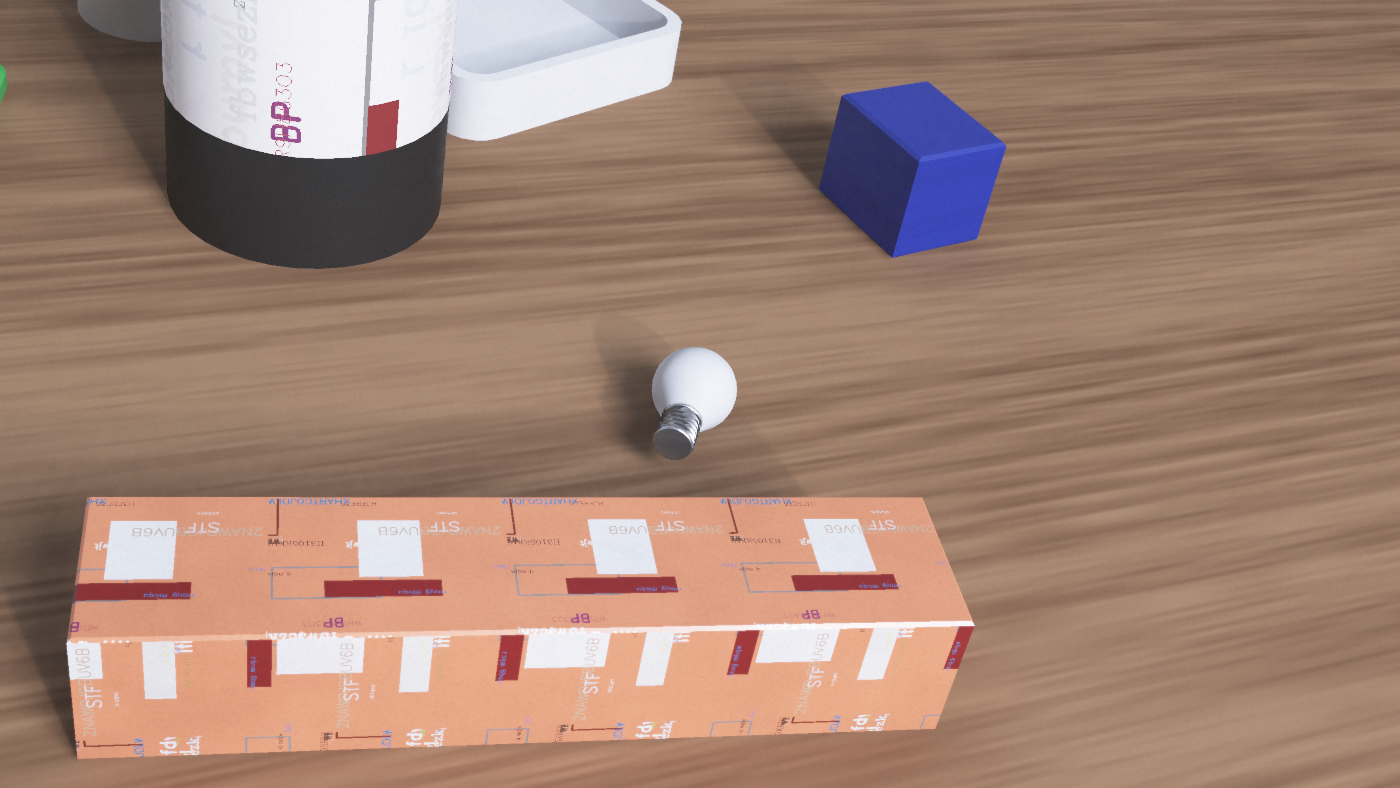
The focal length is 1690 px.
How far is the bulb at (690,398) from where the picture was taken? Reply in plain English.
The bulb at (690,398) is at a depth of 47.4cm.
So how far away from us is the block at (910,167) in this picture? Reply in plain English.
Looking through the camera, the block at (910,167) is about 56.4cm away.
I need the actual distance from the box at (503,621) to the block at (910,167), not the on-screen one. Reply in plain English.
The 3D distance between the box at (503,621) and the block at (910,167) comes to 25.8cm.
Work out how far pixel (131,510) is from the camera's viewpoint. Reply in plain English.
The distance between the lens and pixel (131,510) is 37.7cm.
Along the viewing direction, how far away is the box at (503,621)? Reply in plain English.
The camera sees the box at (503,621) at a depth of 37.0cm.
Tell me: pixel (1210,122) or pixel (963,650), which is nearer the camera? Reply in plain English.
Pixel (1210,122) and pixel (963,650) differ in depth, and the closer of them is pixel (963,650).
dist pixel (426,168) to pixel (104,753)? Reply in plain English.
The real-world distance between pixel (426,168) and pixel (104,753) is approximately 22.5cm.
